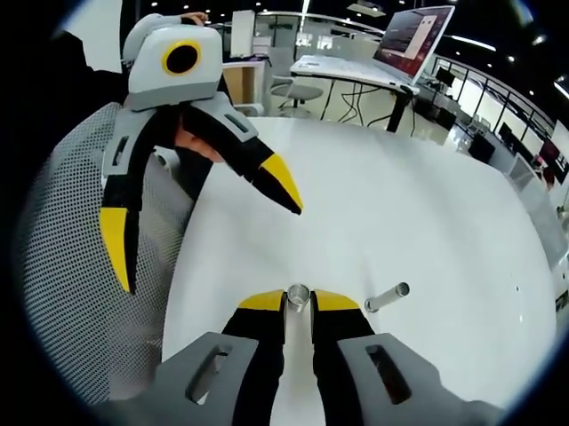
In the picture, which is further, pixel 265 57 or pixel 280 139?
pixel 265 57

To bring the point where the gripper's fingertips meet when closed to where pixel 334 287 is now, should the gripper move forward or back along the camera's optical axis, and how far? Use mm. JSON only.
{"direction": "forward", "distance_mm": 43}

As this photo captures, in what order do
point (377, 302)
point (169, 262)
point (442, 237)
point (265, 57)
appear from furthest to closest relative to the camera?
point (265, 57) > point (442, 237) > point (169, 262) > point (377, 302)

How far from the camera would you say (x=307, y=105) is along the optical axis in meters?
2.136

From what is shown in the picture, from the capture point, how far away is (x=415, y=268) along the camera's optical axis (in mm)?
184

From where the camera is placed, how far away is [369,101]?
287.6cm

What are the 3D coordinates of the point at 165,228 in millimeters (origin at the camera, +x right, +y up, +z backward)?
(-144, -23, -179)

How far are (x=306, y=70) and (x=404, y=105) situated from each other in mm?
361

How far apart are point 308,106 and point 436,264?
7.847ft

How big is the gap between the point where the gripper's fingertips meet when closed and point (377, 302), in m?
0.074

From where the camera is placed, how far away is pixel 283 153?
309 mm

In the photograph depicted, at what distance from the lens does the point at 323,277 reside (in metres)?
0.176

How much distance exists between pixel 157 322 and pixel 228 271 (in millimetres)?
104

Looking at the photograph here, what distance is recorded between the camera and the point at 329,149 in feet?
1.090

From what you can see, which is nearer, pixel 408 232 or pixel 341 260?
pixel 341 260

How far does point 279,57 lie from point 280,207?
206.4 centimetres

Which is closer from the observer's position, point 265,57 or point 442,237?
point 442,237

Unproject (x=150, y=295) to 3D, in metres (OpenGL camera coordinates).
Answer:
(-0.143, -0.088, -0.136)

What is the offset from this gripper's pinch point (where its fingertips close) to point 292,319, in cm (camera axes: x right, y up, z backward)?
(-0.3, -3.7, -2.0)

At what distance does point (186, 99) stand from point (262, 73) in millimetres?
1812

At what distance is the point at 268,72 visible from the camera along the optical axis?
152.7 cm

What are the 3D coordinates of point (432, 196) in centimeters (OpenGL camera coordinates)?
(25.6, 2.2, -27.6)

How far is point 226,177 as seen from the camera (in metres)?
0.261

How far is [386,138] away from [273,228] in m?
0.373

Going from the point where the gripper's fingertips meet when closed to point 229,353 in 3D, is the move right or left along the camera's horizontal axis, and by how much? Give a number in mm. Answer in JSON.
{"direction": "left", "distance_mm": 25}

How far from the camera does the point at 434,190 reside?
0.949 feet

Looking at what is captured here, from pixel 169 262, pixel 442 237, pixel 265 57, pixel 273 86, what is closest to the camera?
pixel 169 262
